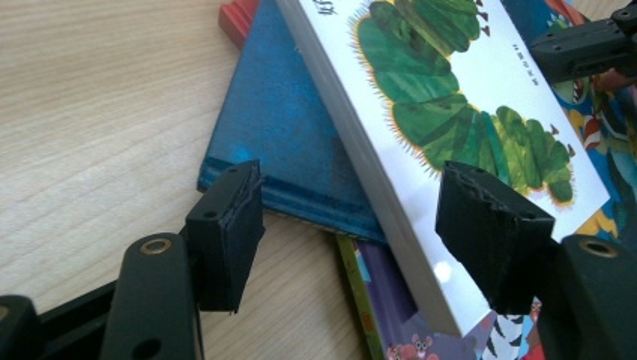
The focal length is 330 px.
**Question:** Please determine how far apart pixel (90, 78) and pixel (489, 227) are. (Unit: centimetres) Leave out the unit.
**Answer:** 14.2

**Question:** Please determine how far apart pixel (54, 111) and pixel (44, 168) are. (Unit: centimetres) Leave out the unit.
**Answer:** 2.1

**Question:** Please determine how far apart pixel (576, 170) and pixel (286, 140) are. (Unit: centimetres) Leave out the unit.
**Answer:** 14.9

**Question:** Could you check which is nearer to the camera, pixel (286, 140) or pixel (576, 170)?
**Answer:** pixel (286, 140)

**Question:** What is the depth value of pixel (489, 227)? (Unit: centimetres) Leave out the unit.
**Answer:** 7.1

**Question:** For this image, determine the depth of pixel (90, 78). (Unit: centimetres) Leave out the unit.
**Answer:** 12.2

